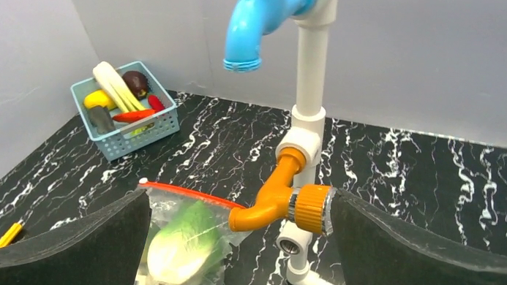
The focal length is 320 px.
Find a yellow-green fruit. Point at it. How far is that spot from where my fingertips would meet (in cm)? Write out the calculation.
Where the fingertips would meet: at (239, 196), depth ≈ 14.9 cm
Yellow-green fruit: at (97, 99), depth ≈ 88.6 cm
Forward = object depth − fingertip depth = 88.6 − 14.9 = 73.7 cm
Right of the fingertips ≈ -40.7 cm
Down from the fingertips ≈ -17.7 cm
Distance = √(forward² + right² + down²) = √(73.7² + (-40.7)² + (-17.7)²) = 86.0 cm
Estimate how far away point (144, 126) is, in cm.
75.7
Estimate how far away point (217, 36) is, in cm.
78.5
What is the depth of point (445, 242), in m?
0.087
